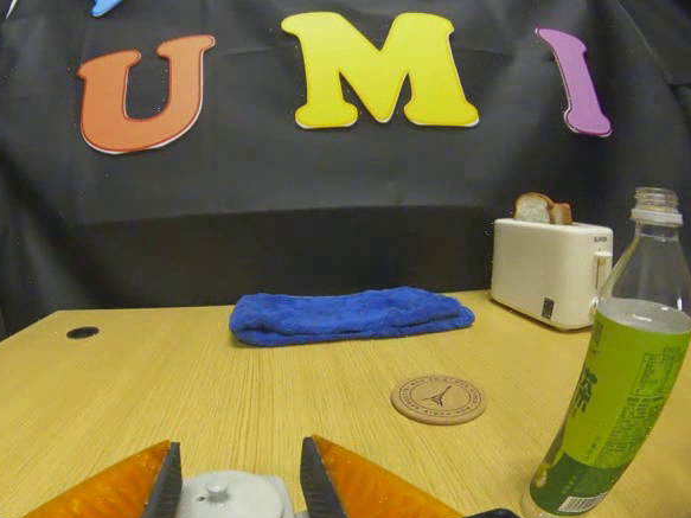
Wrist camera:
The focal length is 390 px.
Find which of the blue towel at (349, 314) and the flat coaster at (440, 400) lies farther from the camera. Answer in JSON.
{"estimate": "blue towel"}
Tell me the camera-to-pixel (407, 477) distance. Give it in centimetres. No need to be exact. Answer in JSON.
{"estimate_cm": 20}
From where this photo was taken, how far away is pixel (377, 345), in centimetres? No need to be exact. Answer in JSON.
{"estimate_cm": 44}
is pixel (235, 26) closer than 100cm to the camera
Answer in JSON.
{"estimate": true}
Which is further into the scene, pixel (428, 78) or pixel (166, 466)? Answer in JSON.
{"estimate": "pixel (428, 78)"}
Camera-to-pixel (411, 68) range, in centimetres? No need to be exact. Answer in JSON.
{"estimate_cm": 60}
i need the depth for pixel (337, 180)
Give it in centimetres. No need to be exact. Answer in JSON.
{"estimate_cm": 61}
